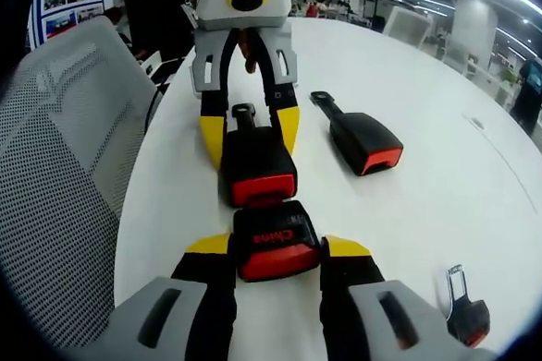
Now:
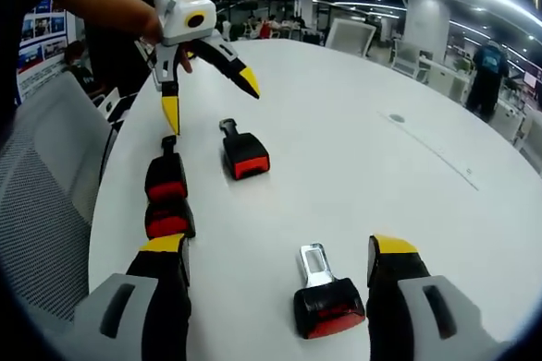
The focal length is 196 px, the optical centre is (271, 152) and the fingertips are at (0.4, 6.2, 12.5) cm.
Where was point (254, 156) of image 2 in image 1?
[389, 147]
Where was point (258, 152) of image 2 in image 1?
[391, 142]
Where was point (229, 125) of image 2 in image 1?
[325, 99]
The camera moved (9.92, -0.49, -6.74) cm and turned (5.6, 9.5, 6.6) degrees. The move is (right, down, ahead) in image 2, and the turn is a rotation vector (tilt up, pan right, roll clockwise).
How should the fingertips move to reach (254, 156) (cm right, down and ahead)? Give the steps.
In image 1: (389, 147)
Lens distortion: too large to triangulate
Depth: about 23.7 cm
Right of the camera = (x - centre x) * depth / focal length = (254 - 271) * 23.7 / 196 = -2.1 cm
Down from the camera = (y - centre y) * depth / focal length = (156 - 152) * 23.7 / 196 = 0.5 cm
Offset = (right, down, depth) - fingertips = (-2.1, 0.5, 23.7) - (0.4, 6.2, 12.5) = (-2.5, -5.7, 11.2) cm
If I closed now, would that point be between the fingertips? no
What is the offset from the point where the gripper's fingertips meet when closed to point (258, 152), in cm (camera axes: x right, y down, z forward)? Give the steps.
In image 1: (391, 142)
Lens distortion: too large to triangulate
Depth: about 24.1 cm
Right of the camera = (x - centre x) * depth / focal length = (258 - 271) * 24.1 / 196 = -1.6 cm
Down from the camera = (y - centre y) * depth / focal length = (152 - 152) * 24.1 / 196 = 0.0 cm
Offset = (right, down, depth) - fingertips = (-1.6, 0.0, 24.1) - (0.4, 6.2, 12.5) = (-2.0, -6.2, 11.6) cm
If I closed now, would that point be between the fingertips? no
